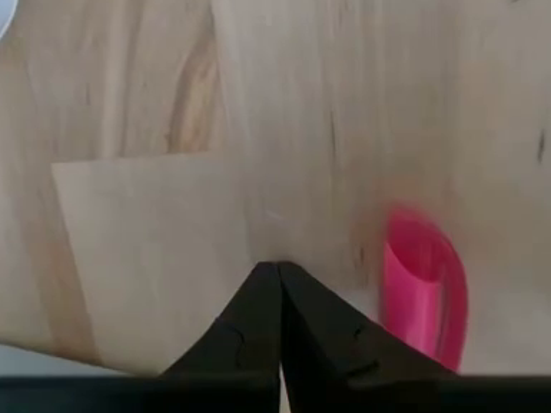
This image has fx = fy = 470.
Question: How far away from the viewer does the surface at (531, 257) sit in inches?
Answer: The surface at (531, 257) sits about 3.7 inches away.

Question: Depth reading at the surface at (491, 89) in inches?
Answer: The camera is 3.3 inches from the surface at (491, 89).

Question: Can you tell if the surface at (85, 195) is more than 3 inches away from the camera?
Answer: yes

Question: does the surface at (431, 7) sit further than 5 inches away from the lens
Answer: no

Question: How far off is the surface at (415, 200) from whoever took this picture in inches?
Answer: Roughly 3.7 inches.

